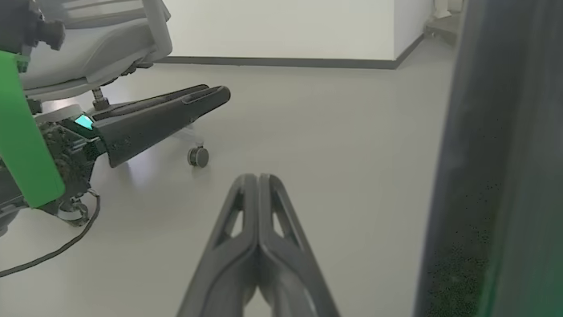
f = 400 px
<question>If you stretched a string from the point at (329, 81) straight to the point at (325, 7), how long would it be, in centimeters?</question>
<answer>36.4 centimeters</answer>
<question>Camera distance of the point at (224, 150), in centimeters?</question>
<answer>149.2 centimeters</answer>
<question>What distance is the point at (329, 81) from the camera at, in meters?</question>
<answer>2.042 meters</answer>
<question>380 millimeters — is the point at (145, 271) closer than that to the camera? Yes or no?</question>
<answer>no</answer>
